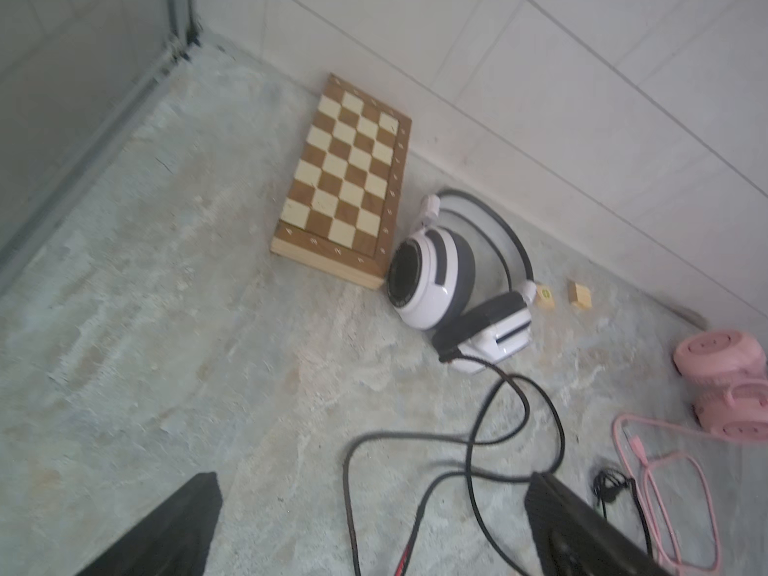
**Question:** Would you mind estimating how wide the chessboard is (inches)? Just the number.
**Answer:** 4.8

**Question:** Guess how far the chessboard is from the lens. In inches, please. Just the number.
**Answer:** 13.5

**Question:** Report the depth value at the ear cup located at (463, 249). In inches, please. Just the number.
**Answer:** 12.3

